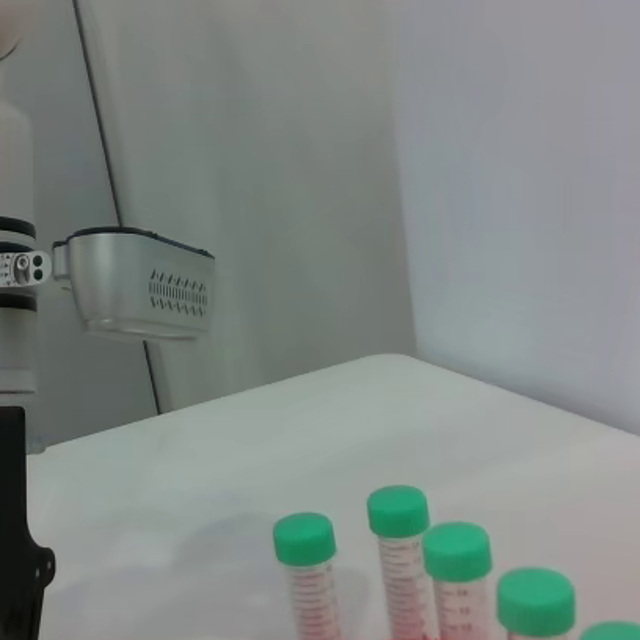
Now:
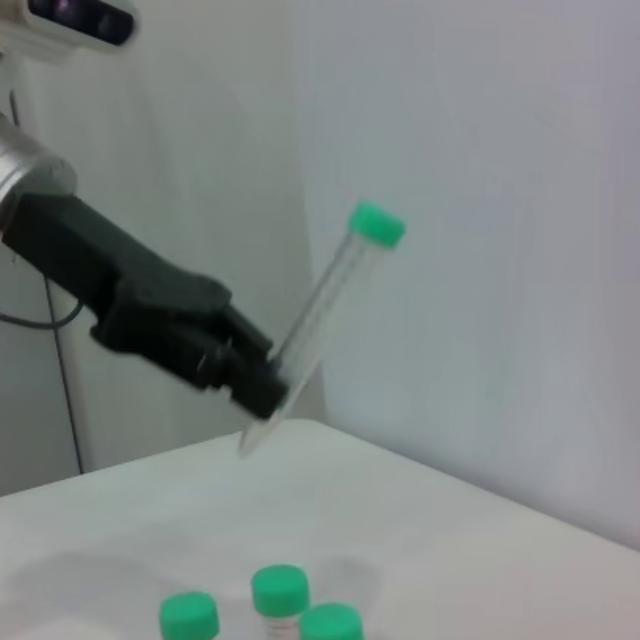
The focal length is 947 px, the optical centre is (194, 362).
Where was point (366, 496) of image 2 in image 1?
[463, 428]
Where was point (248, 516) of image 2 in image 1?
[341, 450]
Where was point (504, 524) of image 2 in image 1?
[612, 453]
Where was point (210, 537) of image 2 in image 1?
[303, 470]
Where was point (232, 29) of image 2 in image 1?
out of view
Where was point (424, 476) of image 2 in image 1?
[523, 406]
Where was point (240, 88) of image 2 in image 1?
[318, 14]
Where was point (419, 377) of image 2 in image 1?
[517, 304]
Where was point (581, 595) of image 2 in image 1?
out of view
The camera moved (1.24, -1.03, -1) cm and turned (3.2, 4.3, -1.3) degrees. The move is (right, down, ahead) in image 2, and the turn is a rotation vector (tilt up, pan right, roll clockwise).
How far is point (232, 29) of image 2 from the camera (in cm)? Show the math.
Match in image 1: out of view, so can't triangulate
Depth by eye ≈ 126.8 cm
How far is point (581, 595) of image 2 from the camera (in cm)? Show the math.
Match in image 1: out of view, so can't triangulate
Depth by eye ≈ 54.9 cm
